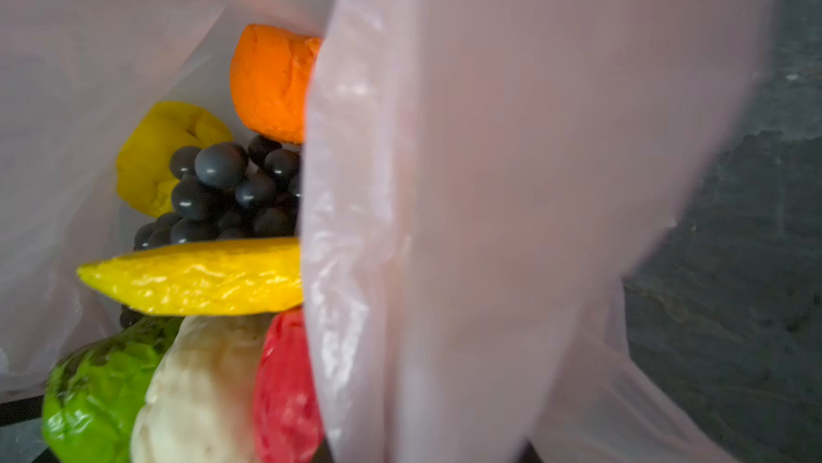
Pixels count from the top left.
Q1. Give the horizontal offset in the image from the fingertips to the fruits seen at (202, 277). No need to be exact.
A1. Left 8 cm

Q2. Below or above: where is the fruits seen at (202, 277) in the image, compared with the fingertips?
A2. Above

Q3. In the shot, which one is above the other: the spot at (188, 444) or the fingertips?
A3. The fingertips

